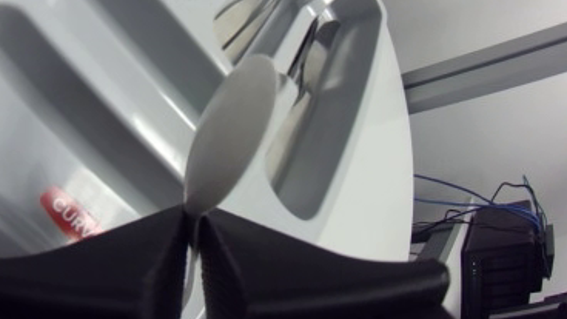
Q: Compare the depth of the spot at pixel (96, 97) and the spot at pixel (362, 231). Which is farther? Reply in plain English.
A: The spot at pixel (362, 231), by depth.
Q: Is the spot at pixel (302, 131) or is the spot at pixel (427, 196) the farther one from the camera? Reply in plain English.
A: The spot at pixel (427, 196) is further.
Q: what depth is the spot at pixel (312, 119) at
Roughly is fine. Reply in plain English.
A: Depth: 27 centimetres.
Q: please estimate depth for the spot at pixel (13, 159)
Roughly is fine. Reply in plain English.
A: That's 11 centimetres.
